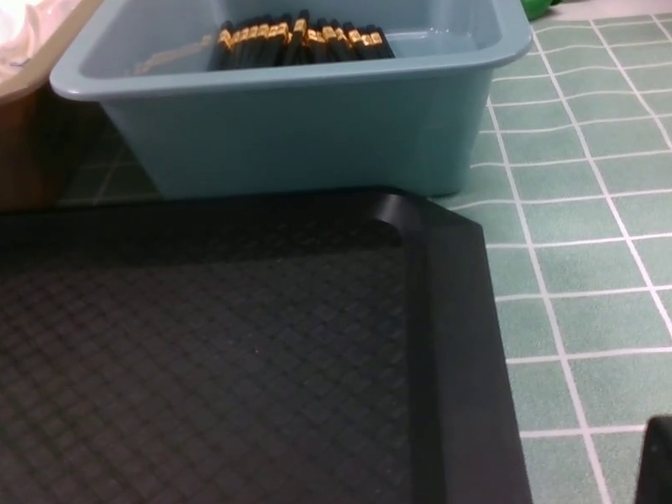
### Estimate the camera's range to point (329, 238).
40.6 cm

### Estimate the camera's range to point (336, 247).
40.1 cm

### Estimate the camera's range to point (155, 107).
38.2 cm

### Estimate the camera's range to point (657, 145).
45.3 cm

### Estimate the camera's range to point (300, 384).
32.4 cm

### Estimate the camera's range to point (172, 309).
37.5 cm

